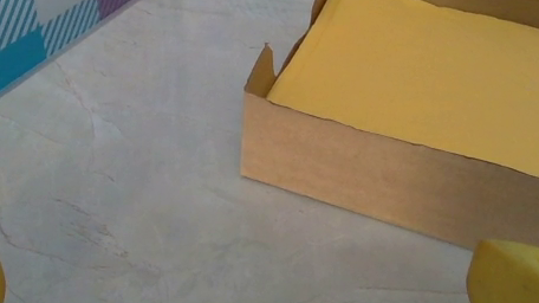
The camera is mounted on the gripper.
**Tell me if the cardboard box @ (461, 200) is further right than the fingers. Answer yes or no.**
Yes

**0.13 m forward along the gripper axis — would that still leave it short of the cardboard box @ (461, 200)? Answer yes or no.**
No

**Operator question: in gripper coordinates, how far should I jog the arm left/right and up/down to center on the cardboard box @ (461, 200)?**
0.102 m right, 0.059 m down

